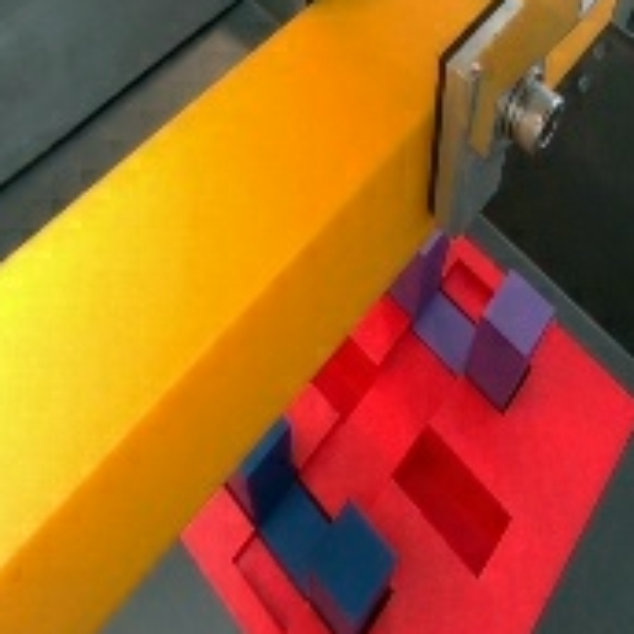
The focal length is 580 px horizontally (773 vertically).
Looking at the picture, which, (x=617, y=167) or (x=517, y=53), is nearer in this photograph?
(x=517, y=53)

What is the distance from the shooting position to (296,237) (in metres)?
0.10

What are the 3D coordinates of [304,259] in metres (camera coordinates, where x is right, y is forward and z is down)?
(-0.002, 0.103, -0.008)

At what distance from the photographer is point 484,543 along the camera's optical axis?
1.169 feet

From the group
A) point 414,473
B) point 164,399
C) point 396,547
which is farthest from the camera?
point 414,473

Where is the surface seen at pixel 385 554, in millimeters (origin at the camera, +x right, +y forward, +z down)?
(31, 264, 80)

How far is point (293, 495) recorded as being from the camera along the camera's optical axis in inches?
13.37

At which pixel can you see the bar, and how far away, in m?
[219,340], 0.097 m

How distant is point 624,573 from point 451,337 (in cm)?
15.8

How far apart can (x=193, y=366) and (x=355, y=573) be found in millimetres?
189

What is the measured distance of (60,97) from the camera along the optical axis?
0.49 metres

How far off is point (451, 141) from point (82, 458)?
0.08 m

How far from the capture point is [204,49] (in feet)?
1.76

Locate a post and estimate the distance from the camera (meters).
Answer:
(488,340), 0.317 meters

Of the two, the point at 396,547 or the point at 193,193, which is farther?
the point at 396,547

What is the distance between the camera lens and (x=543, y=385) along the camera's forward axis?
350mm

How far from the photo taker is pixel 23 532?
8.6 centimetres

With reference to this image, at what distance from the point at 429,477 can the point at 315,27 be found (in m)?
0.29

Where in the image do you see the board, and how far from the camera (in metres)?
(532, 451), 0.335 metres

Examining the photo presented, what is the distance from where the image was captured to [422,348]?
373mm
